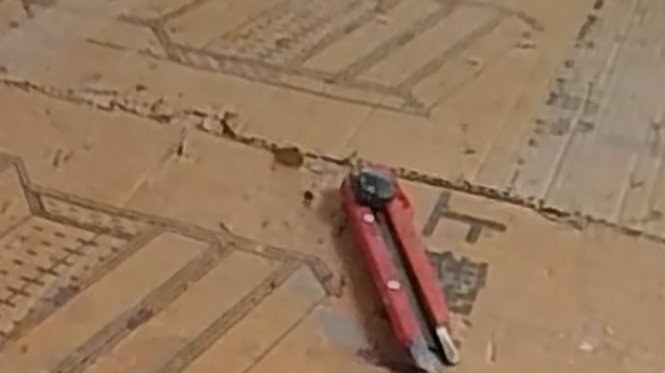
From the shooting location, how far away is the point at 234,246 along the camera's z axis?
1.685 feet

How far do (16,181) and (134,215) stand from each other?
0.075 metres

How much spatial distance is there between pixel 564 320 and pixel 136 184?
227 millimetres

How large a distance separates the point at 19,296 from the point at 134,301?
54 millimetres

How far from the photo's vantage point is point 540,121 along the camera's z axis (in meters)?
0.602

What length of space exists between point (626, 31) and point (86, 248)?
0.388 m

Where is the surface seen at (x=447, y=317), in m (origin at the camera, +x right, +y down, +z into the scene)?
(0.050, 0.057, 0.463)

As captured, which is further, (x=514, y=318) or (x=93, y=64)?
(x=93, y=64)

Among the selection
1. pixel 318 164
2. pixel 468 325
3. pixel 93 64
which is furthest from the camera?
pixel 93 64

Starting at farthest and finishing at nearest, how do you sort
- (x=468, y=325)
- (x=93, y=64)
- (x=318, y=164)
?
(x=93, y=64), (x=318, y=164), (x=468, y=325)

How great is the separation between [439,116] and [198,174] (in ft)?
0.483

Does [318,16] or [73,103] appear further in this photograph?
[318,16]

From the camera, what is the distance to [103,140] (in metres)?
0.583

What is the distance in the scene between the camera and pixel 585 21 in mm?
709

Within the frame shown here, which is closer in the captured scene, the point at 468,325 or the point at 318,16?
the point at 468,325

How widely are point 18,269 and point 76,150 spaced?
10.4cm

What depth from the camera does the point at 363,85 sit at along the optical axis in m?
0.631

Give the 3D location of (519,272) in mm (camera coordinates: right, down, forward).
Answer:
(86, 40, 497)

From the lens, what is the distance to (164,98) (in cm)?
61.4

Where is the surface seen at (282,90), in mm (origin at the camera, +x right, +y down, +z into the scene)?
(-30, -58, 631)

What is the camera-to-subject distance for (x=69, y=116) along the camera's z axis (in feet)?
1.976

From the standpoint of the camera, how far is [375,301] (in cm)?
47.7

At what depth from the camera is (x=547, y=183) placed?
0.557 metres
